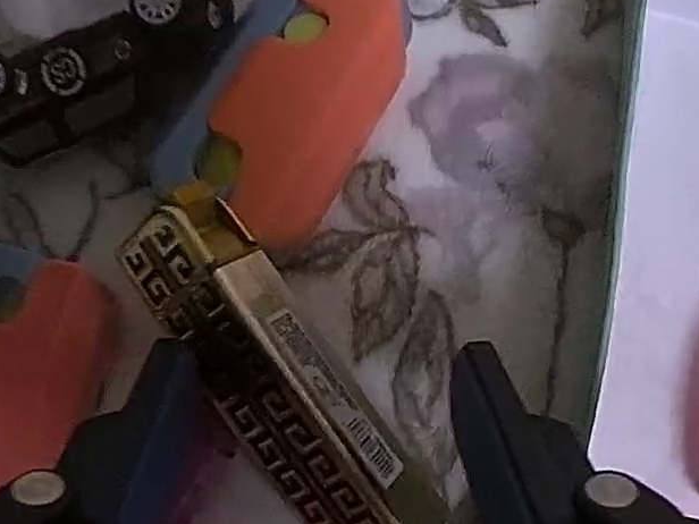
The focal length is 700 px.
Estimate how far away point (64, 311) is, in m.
0.134
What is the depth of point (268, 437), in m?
0.113
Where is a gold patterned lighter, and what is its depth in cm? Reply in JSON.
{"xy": [370, 503], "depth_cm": 10.5}
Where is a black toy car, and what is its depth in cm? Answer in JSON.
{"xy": [35, 103], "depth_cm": 14.7}
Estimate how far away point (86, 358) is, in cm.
13.5
